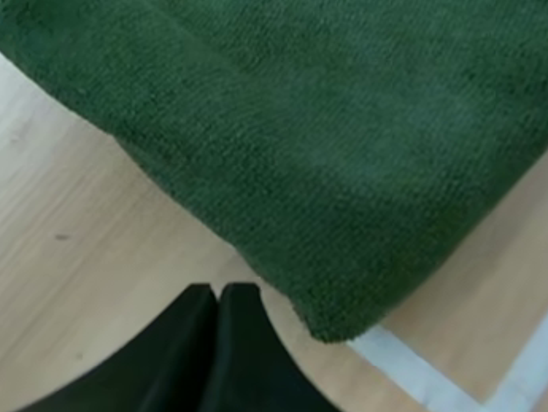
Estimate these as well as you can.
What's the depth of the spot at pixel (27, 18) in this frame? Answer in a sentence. Its depth is about 18.7 cm.
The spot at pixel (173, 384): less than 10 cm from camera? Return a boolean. True
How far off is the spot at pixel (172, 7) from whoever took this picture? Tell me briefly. Roughly 22.2 cm from the viewpoint.
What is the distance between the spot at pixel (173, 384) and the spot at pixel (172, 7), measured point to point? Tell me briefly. 17.3 cm
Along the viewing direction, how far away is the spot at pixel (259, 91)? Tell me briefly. Somewhere near 20.4 cm.
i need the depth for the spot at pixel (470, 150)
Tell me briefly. Somewhere near 18.5 cm.
